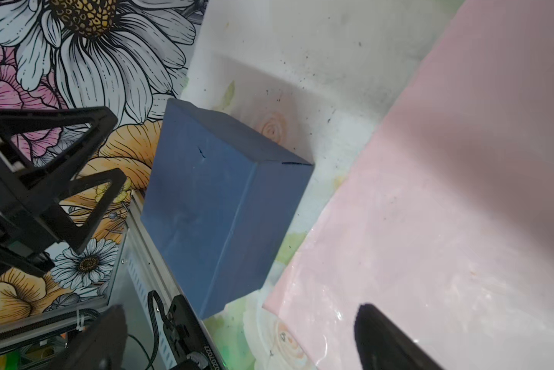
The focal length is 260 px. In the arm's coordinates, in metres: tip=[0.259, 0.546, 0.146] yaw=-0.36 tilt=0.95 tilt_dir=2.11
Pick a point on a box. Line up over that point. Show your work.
Box: pixel (198, 207)
Spot straight below the gripper: (373, 256)
Gap right in the image ≈ -0.102 m
Gap up in the image ≈ 0.031 m
Image right, in the arm's axes = (cos(yaw), sin(yaw)) = (cos(-0.36), sin(-0.36)) = (0.936, -0.352)
Image up, in the arm's axes = (-sin(yaw), cos(yaw)) = (0.352, 0.936)
Move = gap right × image right + gap up × image up = -0.102 × (0.936, -0.352) + 0.031 × (0.352, 0.936) = (-0.085, 0.065) m
Target = tip + move = (0.259, 0.546) + (-0.085, 0.065) = (0.174, 0.611) m
Distance to move = √((-0.085)² + 0.065²) = 0.107 m
Lined up before the move (within 0.02 m)? 0.107 ≥ 0.02, so no
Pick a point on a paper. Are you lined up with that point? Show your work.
Paper: pixel (477, 166)
Spot straight below the gripper: (373, 256)
Gap right in the image ≈ 0.057 m
Gap up in the image ≈ 0.055 m
Image right, in the arm's axes = (cos(yaw), sin(yaw)) = (cos(-0.36), sin(-0.36)) = (0.936, -0.352)
Image up, in the arm's axes = (-sin(yaw), cos(yaw)) = (0.352, 0.936)
Move = gap right × image right + gap up × image up = 0.057 × (0.936, -0.352) + 0.055 × (0.352, 0.936) = (0.073, 0.031) m
Target = tip + move = (0.259, 0.546) + (0.073, 0.031) = (0.332, 0.577) m
Distance to move = √(0.073² + 0.031²) = 0.079 m
Lined up (within 0.02 m)? 0.079 ≥ 0.02, so no
